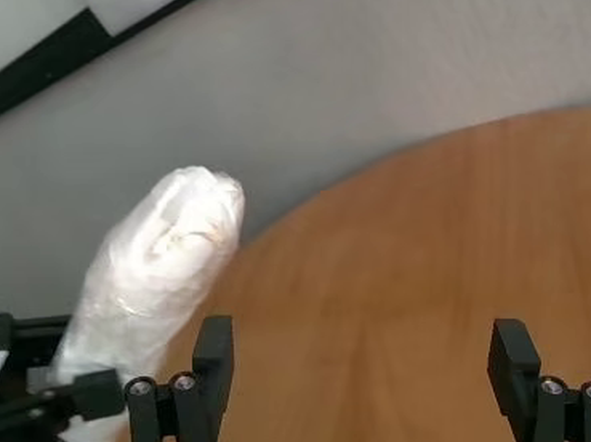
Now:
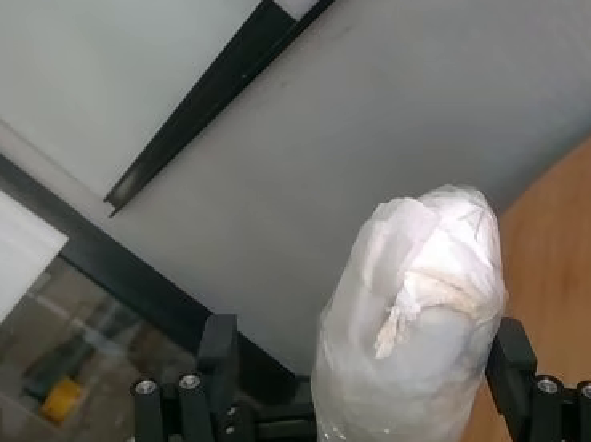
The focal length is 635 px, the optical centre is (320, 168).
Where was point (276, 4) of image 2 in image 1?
[94, 16]
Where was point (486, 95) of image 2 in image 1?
[264, 137]
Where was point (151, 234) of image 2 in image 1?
out of view
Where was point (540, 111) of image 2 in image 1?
[304, 158]
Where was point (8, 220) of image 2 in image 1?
out of view
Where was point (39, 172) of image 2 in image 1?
out of view
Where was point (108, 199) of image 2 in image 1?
out of view
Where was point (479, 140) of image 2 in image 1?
[253, 175]
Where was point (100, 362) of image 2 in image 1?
out of view
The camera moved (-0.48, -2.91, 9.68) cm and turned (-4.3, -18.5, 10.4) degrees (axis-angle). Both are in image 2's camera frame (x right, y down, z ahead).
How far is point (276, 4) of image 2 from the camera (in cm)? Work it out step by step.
Match in image 1: (94, 16)
Lens distortion: small
Without the rotation = (94, 16) rotated by (4.3, 18.5, -10.4) degrees = (279, 0)
Parallax in y = 0 − 4 = -4 px, too small to triangulate
Estimated depth ≈ 69.5 cm
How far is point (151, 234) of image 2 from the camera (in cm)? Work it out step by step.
Match in image 1: out of view, so can't triangulate
Estimated depth ≈ 193.8 cm
